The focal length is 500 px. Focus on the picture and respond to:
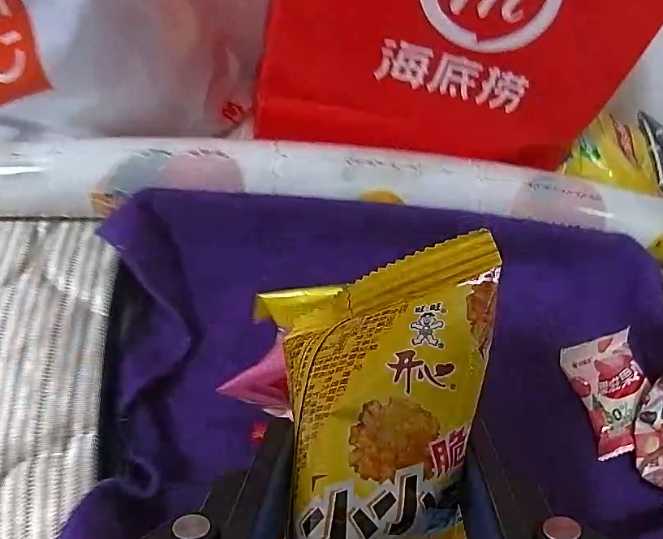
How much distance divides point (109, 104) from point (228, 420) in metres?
0.177

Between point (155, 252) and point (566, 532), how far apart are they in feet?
0.704

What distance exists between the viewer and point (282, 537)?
92 millimetres

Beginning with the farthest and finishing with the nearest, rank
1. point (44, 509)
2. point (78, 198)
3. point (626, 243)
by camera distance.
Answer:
point (626, 243)
point (78, 198)
point (44, 509)

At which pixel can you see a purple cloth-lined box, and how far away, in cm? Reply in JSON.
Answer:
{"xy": [173, 274], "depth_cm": 24.0}

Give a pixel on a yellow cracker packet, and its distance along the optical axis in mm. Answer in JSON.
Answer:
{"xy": [388, 404], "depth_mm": 94}

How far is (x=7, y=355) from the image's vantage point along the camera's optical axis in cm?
21.0

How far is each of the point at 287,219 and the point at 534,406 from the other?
16.8 cm

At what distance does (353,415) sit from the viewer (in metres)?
0.094

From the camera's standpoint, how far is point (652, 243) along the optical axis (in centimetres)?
33.2

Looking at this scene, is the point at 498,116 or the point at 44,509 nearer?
the point at 44,509

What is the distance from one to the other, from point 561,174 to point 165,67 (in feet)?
0.946

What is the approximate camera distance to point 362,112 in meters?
0.305

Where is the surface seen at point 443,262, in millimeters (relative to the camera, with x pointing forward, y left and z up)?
(105, -24, 2)

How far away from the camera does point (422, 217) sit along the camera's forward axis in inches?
11.04

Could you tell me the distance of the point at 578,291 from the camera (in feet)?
1.003

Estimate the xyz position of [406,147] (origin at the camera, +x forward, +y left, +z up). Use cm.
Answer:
(32.3, -4.9, 8.2)

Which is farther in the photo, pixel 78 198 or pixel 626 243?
pixel 626 243

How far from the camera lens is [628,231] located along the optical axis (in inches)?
12.66
